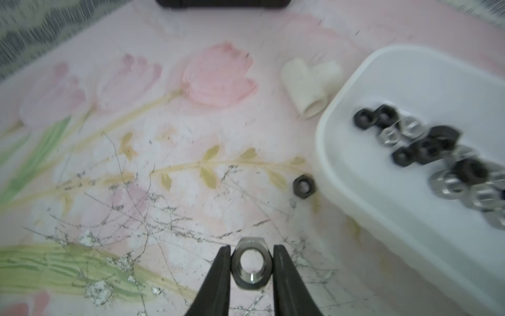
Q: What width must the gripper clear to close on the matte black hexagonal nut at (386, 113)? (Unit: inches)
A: Somewhere near 0.9 inches.
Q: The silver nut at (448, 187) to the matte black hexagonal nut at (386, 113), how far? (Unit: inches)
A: Around 3.7 inches, point to point.
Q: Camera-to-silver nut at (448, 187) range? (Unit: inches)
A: Around 7.2 inches.
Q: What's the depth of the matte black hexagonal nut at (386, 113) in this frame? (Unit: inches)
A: The camera is 8.4 inches from the matte black hexagonal nut at (386, 113).
